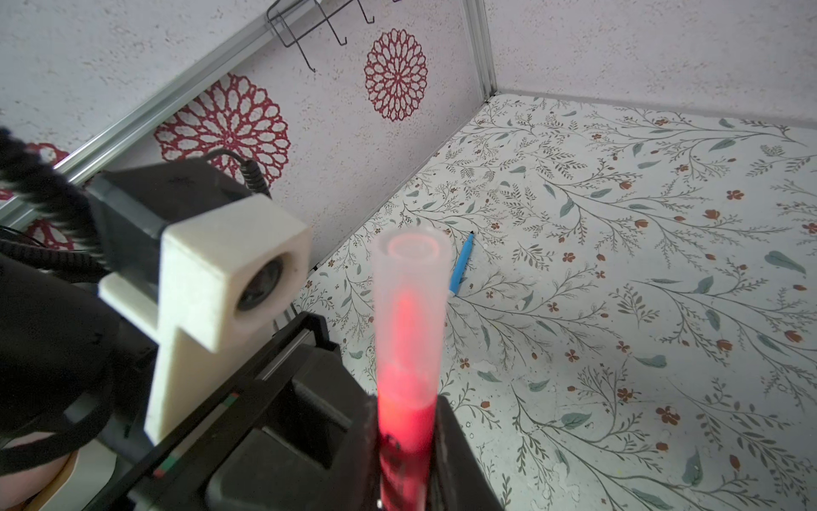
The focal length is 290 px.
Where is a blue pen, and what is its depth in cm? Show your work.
Pixel: (469, 242)
Edges: (451, 296), (471, 231)
Size in pixels = sqrt((471 - 451)^2 + (296 - 231)^2) = 68 px
Physical size: about 12.0 cm
Depth = focal length * physical size / size in pixels = 290 * 12.0 / 68 = 51.2 cm
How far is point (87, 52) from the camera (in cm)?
38.2
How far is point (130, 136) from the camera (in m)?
0.420
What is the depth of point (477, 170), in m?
0.606
